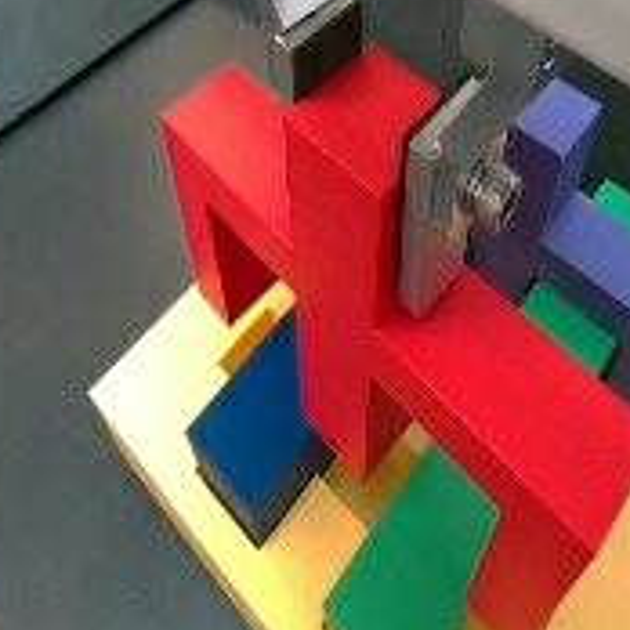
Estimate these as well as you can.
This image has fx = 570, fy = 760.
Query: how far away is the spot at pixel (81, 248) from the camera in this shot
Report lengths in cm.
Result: 37.2 centimetres, roughly.
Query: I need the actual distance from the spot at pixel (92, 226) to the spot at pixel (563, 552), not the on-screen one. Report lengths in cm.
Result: Around 33.8 centimetres, point to point.
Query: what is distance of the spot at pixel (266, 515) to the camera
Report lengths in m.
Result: Roughly 0.210 metres.
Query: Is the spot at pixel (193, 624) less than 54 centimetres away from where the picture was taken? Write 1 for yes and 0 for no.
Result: 1
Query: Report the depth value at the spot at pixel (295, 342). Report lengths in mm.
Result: I'd estimate 230 millimetres.
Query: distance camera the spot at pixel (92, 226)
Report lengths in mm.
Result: 381 millimetres.
